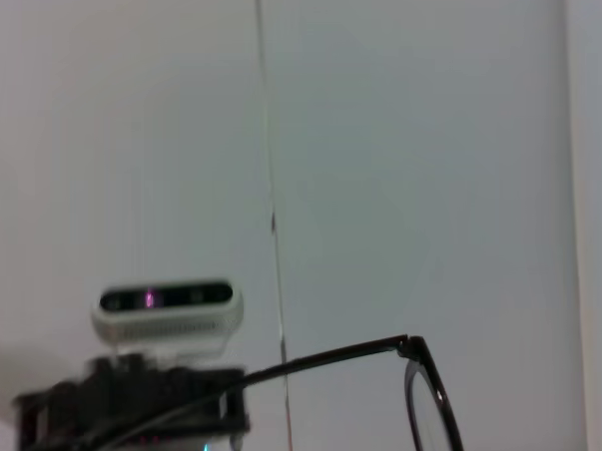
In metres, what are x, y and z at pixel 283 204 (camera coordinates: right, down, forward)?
(-0.019, -0.023, 0.652)

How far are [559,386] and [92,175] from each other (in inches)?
22.70

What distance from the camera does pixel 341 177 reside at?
0.65 m

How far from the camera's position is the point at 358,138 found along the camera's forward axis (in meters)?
0.65

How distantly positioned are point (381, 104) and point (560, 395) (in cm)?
40.0

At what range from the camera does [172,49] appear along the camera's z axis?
2.053 feet

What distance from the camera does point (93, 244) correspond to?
2.110ft

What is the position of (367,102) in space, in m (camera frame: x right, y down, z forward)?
(0.072, -0.132, 0.646)

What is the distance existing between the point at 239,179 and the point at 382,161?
15.7 cm

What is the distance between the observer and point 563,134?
2.177 ft

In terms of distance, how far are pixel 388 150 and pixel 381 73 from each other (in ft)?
0.27

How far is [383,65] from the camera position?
2.108 ft

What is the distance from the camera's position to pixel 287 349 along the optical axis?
673 millimetres

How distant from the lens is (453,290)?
68.0 cm

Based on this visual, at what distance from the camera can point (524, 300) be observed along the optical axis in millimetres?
689

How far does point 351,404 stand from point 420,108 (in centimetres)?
33.5

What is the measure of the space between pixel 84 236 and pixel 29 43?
0.656 ft

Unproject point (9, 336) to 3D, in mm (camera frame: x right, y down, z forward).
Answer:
(-304, 116, 643)
